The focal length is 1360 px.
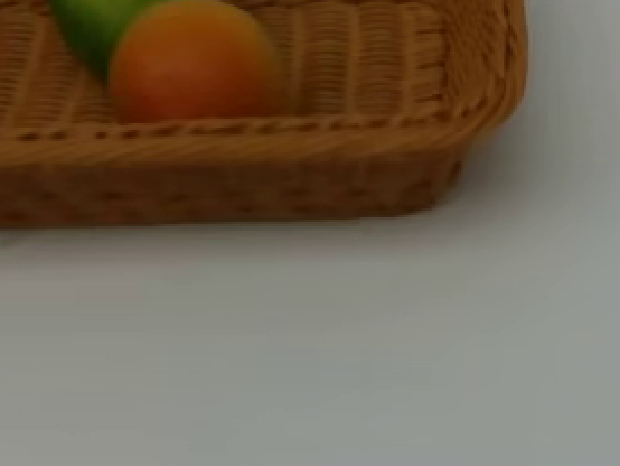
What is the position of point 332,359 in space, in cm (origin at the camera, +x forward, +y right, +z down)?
(50.0, 0.8, 4.6)

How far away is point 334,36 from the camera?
24.97 inches

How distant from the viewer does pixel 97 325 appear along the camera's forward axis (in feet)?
1.725

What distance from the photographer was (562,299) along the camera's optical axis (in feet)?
1.669

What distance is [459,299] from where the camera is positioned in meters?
0.515

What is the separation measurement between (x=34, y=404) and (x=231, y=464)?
0.262ft

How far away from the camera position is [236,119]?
0.506 metres

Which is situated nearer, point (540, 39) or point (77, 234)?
point (77, 234)

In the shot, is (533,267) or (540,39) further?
(540,39)

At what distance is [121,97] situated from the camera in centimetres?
54.0

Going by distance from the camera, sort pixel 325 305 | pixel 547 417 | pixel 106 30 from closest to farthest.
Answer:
1. pixel 547 417
2. pixel 325 305
3. pixel 106 30

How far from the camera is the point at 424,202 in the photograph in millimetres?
543

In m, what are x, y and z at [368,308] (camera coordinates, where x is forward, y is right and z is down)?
(0.517, 0.022, 0.028)

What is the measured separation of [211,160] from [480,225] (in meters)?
0.114

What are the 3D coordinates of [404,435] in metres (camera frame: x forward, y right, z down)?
(0.471, 0.032, 0.071)

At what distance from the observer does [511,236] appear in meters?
0.535

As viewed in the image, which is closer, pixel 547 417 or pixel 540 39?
pixel 547 417

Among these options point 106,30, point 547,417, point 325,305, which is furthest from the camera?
point 106,30

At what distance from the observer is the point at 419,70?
1.987 feet

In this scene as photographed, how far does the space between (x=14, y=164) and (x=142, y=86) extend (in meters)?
0.058

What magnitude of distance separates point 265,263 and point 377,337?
0.200ft

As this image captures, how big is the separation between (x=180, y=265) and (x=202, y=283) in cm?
1.4

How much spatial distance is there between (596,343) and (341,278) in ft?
0.338
